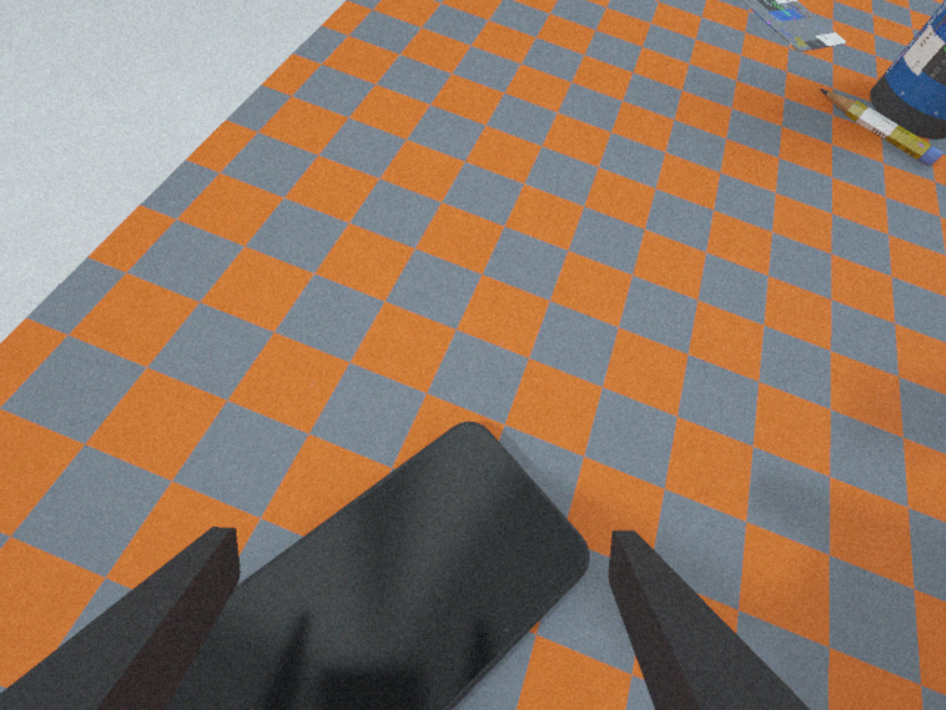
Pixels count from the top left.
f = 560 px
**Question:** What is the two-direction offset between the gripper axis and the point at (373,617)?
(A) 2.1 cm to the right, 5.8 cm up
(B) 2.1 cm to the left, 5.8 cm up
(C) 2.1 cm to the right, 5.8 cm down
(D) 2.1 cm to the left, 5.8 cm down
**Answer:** D

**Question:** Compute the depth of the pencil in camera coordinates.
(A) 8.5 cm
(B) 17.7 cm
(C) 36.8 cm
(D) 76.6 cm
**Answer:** C

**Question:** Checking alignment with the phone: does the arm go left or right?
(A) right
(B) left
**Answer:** B

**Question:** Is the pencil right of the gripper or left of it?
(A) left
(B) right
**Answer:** B

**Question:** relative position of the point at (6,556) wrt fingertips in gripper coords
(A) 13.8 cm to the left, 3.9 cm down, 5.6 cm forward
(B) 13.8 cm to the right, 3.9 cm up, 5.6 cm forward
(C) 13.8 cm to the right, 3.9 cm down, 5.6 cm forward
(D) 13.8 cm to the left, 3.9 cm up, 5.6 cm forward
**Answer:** A

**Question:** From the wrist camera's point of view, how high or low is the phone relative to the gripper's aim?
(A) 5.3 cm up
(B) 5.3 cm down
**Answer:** B

